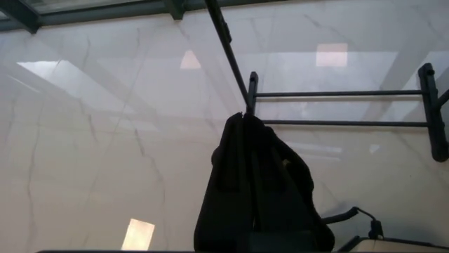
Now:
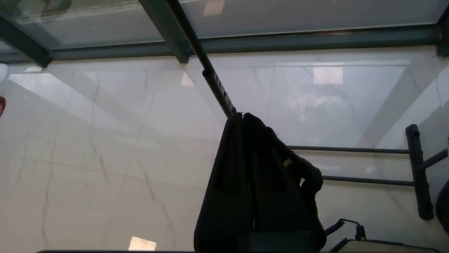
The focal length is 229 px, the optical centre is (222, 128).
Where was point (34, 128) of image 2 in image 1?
[22, 93]
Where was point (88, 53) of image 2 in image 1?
[78, 16]
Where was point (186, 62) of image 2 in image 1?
[180, 18]
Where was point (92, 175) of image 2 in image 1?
[80, 134]
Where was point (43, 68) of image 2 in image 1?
[33, 34]
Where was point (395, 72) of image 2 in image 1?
[406, 13]
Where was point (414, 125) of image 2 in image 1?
[429, 64]
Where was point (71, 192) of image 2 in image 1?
[58, 152]
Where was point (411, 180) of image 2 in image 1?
[424, 120]
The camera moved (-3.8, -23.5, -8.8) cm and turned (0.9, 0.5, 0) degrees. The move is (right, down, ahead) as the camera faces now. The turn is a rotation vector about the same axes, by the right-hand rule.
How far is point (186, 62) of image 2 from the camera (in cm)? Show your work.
Same point in image 1: (180, 18)
Lens distortion: small
Corrected for the turn = (180, 18) rotated by (-0.9, -0.5, 0) degrees = (178, 22)
Parallax in y = 22 - 62 = -40 px
Pixels from centre = 22 - 128 = -106 px
Depth = (focal length × move down - pixels from centre × move ahead) / parallax = (229 × (-23.5) - (-106) × (-8.8)) / (-40) = (-5381.5 - 932.8) / (-40) = -6314.3 / (-40) = 157.9 cm
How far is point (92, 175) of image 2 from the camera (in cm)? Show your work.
Same point in image 1: (80, 134)
Lens distortion: small
Corrected for the turn = (80, 134) rotated by (-0.9, -0.5, 0) degrees = (77, 138)
Parallax in y = 138 - 175 = -37 px
Pixels from centre = 138 - 128 = 10 px
Depth = (focal length × move down - pixels from centre × move ahead) / parallax = (229 × (-23.5) - 10 × (-8.8)) / (-37) = (-5381.5 - (-88)) / (-37) = -5293.5 / (-37) = 143.1 cm
